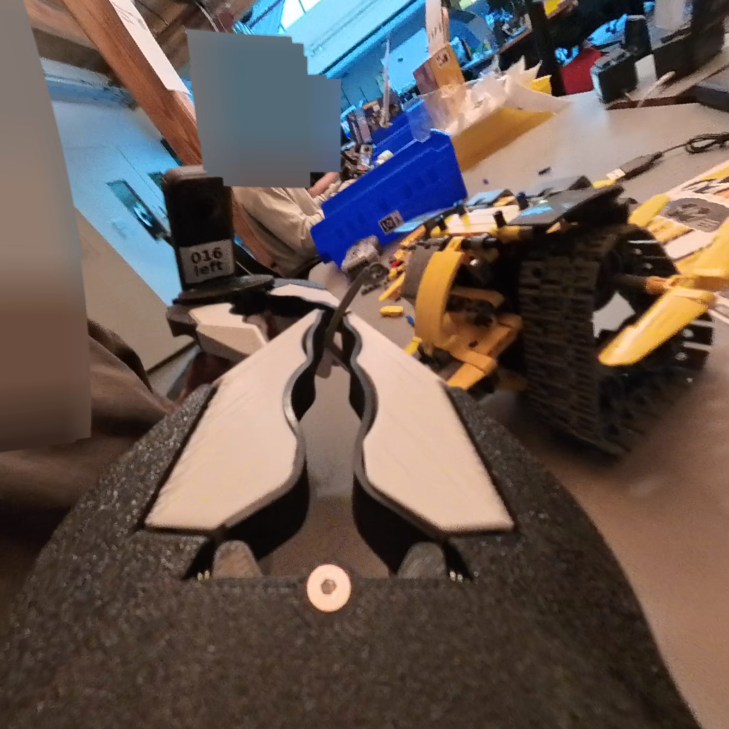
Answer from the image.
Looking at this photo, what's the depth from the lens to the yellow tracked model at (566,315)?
18.0cm
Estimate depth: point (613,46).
350.2cm
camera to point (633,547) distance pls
17.8cm
